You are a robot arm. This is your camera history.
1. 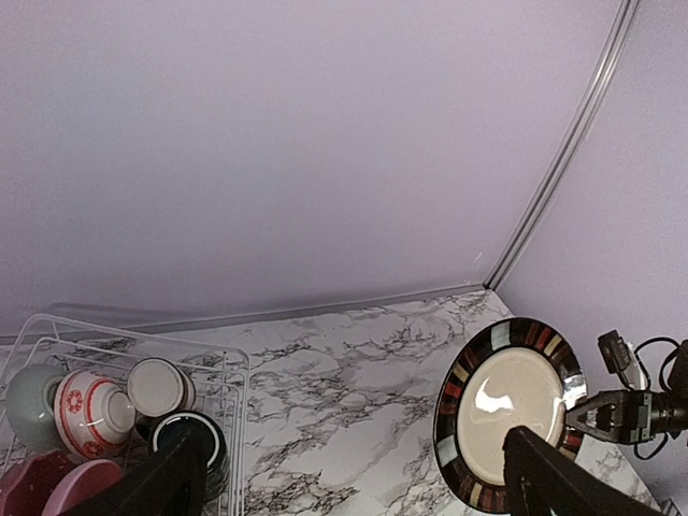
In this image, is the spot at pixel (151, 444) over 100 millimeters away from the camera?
yes

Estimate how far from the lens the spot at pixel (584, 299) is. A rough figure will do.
703 millimeters

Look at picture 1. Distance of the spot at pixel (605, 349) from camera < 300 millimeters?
no

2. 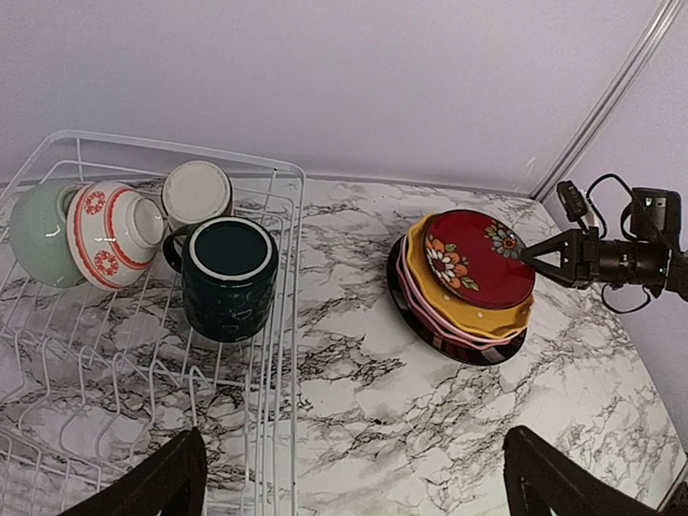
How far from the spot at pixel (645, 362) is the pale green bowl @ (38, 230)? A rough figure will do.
992 millimeters

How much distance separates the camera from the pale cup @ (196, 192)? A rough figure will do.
307 millimeters

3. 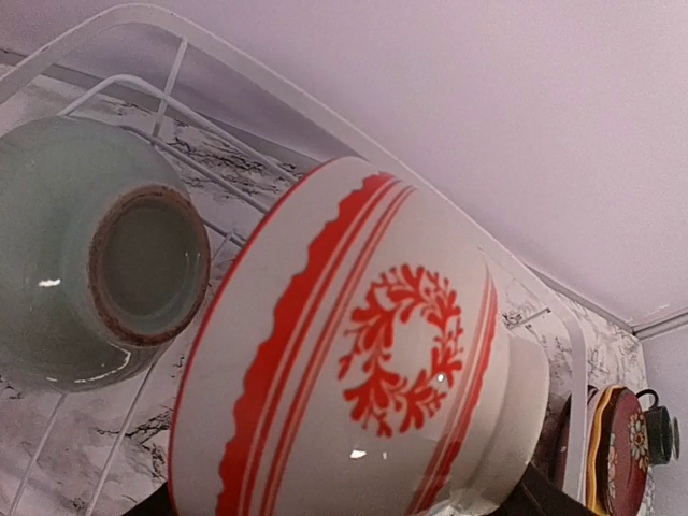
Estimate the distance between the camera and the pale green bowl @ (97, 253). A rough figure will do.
85 millimeters

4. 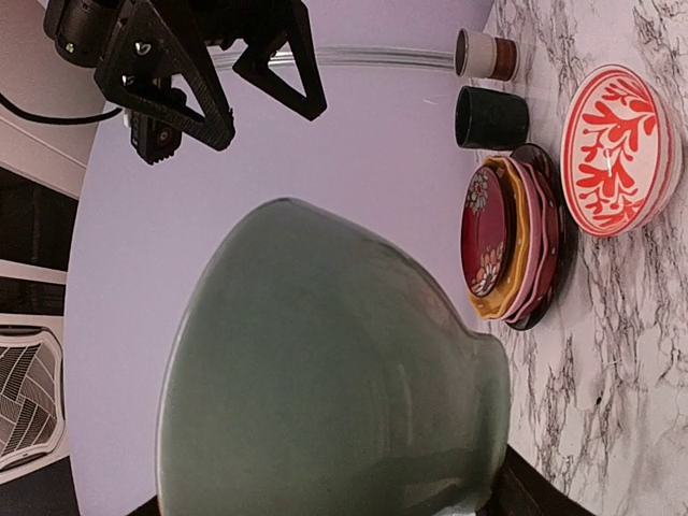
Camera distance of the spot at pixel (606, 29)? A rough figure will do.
221 millimeters

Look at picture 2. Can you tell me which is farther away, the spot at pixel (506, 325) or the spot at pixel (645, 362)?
the spot at pixel (645, 362)

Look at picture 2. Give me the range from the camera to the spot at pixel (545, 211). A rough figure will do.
796 millimeters

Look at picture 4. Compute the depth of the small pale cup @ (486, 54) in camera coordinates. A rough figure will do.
428 millimeters

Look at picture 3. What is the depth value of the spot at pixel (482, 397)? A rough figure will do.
61 millimeters

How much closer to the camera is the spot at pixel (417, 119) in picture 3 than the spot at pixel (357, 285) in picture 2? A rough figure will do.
191 millimeters

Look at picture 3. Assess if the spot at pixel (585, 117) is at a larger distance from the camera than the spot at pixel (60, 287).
yes

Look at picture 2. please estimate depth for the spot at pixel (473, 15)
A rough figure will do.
428 millimeters

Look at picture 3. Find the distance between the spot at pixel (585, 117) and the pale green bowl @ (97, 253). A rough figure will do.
327 millimeters

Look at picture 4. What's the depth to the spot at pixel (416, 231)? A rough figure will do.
688 millimeters

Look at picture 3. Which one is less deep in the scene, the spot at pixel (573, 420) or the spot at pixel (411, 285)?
the spot at pixel (411, 285)

